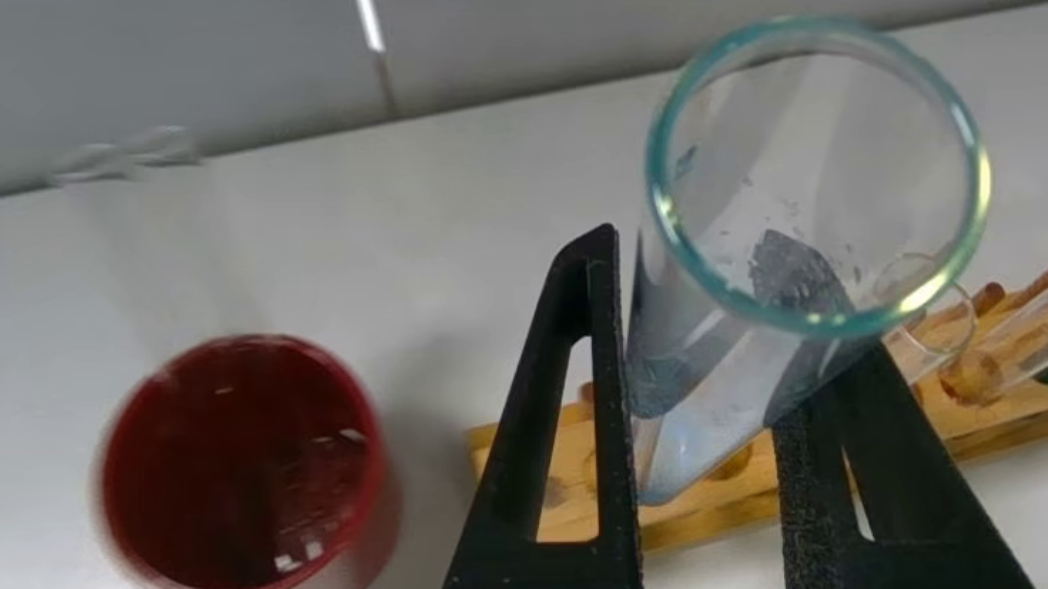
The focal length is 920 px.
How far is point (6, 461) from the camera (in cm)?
36.0
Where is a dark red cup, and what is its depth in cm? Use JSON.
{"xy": [244, 484], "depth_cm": 33.2}
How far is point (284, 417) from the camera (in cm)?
32.4
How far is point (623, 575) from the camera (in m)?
0.080
